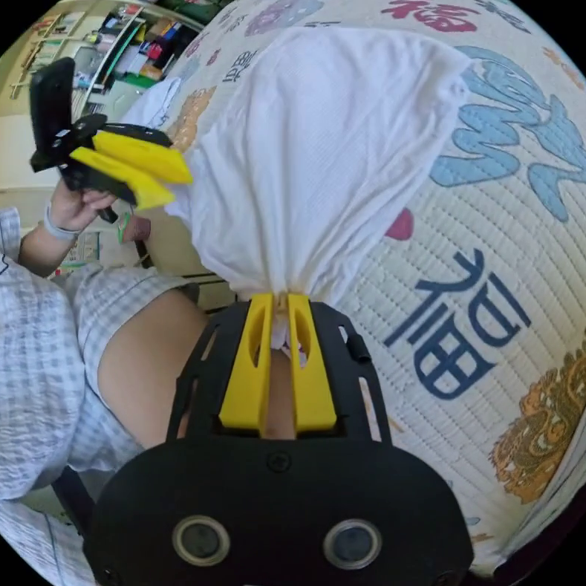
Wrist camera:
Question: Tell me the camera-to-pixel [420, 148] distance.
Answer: 11.5cm.

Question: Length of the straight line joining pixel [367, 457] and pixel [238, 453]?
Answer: 3.5cm.

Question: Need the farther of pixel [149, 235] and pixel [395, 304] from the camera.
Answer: Pixel [149, 235].

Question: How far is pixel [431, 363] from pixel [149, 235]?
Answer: 224.4cm.

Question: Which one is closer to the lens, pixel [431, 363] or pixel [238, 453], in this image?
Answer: Pixel [238, 453].

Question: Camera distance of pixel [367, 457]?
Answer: 4.4cm.

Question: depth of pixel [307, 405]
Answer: 6.2cm.

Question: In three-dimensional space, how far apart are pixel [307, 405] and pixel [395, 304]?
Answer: 10.9cm.

